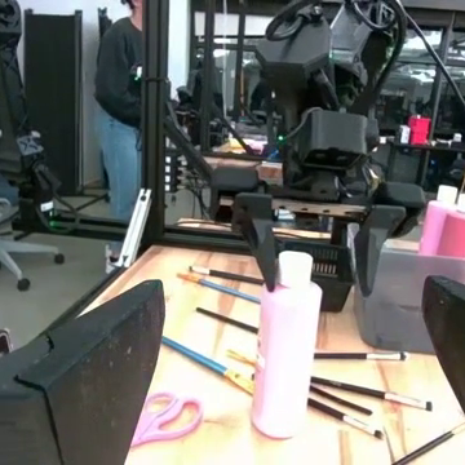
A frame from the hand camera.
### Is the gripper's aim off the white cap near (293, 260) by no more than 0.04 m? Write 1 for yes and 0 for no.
0

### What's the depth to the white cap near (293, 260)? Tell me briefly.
Approximately 0.333 m.

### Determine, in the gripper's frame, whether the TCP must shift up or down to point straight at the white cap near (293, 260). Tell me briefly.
You'd move down.

